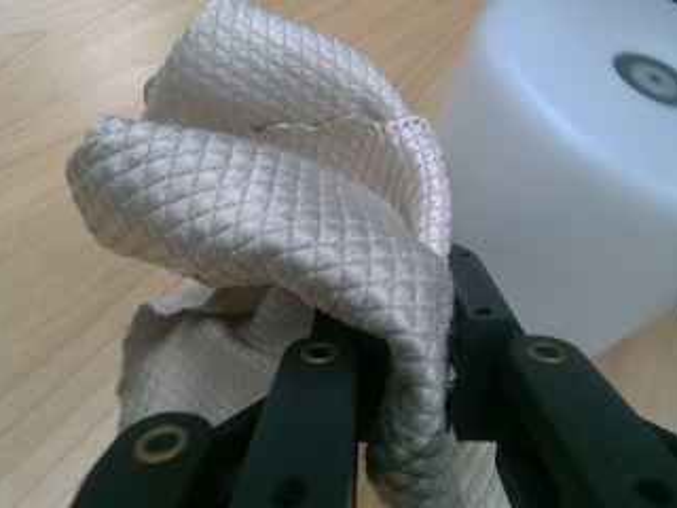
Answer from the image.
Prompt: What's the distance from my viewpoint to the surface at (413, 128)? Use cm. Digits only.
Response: 7.9

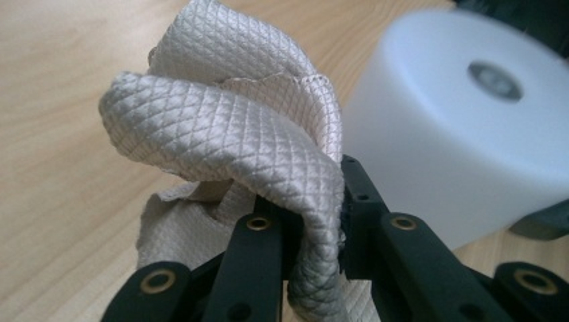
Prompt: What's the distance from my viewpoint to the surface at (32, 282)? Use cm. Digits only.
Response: 13.8

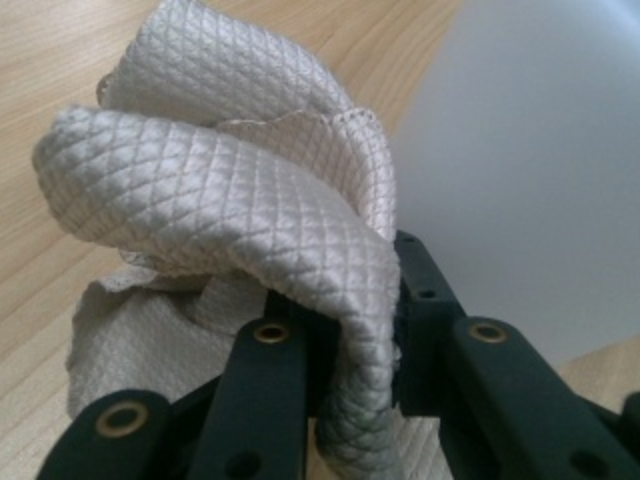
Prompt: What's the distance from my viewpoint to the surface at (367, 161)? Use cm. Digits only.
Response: 8.6

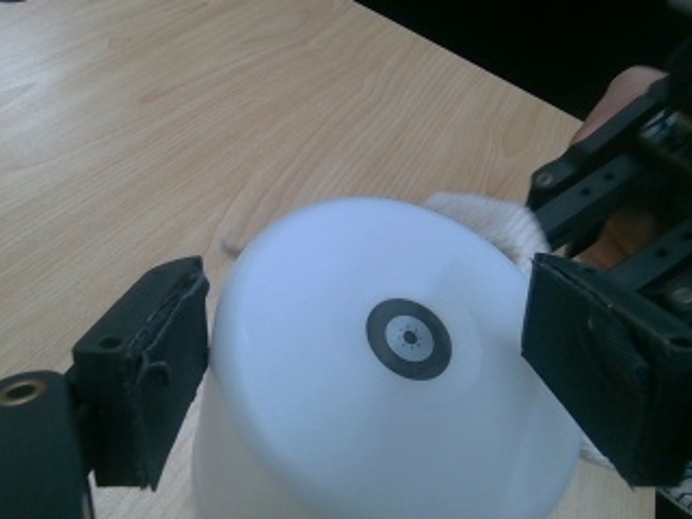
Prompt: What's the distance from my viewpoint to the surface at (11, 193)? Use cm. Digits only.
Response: 22.4

